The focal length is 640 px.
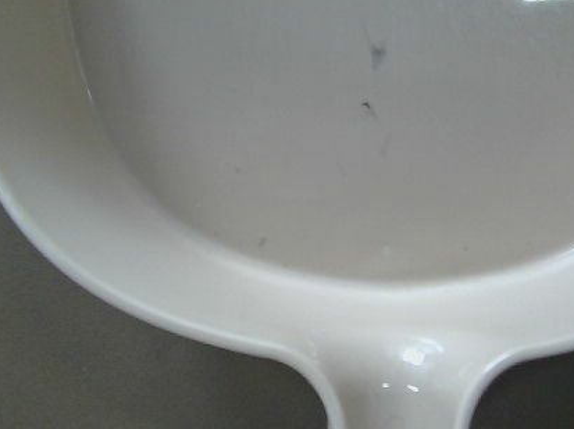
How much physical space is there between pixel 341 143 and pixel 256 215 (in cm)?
3.3

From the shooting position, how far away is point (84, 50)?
0.202 meters

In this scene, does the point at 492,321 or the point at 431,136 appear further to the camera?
the point at 431,136

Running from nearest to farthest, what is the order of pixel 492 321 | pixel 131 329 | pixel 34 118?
pixel 492 321 → pixel 34 118 → pixel 131 329

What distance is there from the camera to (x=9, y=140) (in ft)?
0.576

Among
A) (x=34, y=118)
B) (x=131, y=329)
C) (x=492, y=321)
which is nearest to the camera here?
(x=492, y=321)

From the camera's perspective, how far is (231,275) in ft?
0.621

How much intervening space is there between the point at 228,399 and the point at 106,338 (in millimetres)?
46

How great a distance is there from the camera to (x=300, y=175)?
19.4 centimetres

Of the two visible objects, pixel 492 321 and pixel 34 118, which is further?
pixel 34 118

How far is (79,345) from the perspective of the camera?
0.730 feet

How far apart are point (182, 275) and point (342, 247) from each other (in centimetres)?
4.7

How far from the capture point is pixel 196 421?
21.6 cm

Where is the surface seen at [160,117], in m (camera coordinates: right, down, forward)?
(-0.038, -0.029, 0.199)

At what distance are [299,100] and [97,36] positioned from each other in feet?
0.208

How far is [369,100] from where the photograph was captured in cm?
19.0

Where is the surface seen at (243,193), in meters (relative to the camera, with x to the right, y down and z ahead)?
(-0.013, -0.006, 0.196)

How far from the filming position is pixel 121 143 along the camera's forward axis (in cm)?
20.0

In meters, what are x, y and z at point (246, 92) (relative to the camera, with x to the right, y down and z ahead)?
(-0.012, -0.036, 0.195)

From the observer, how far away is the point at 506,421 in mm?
201

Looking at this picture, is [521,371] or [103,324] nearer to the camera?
[521,371]

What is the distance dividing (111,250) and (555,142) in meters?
0.128

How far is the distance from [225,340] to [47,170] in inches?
2.80
